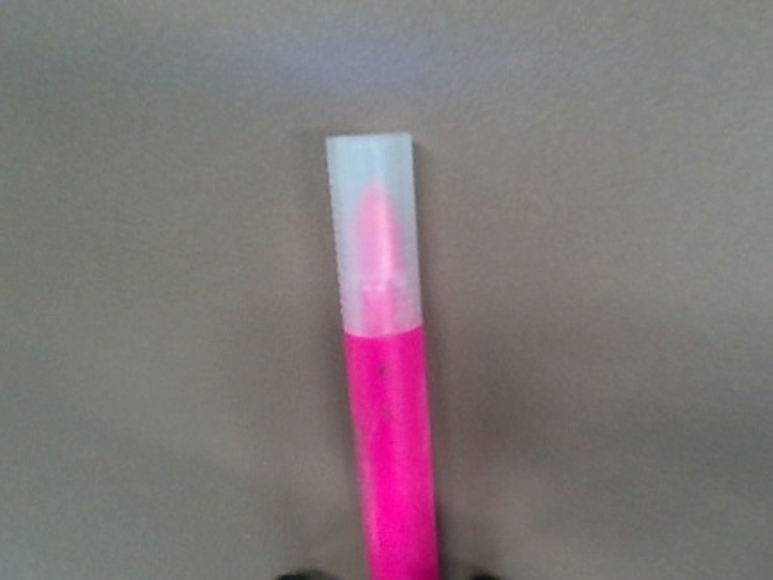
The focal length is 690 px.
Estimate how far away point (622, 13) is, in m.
0.118
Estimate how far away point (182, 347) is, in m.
0.143
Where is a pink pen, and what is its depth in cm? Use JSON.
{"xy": [372, 165], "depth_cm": 11.6}
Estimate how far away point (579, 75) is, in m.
0.121
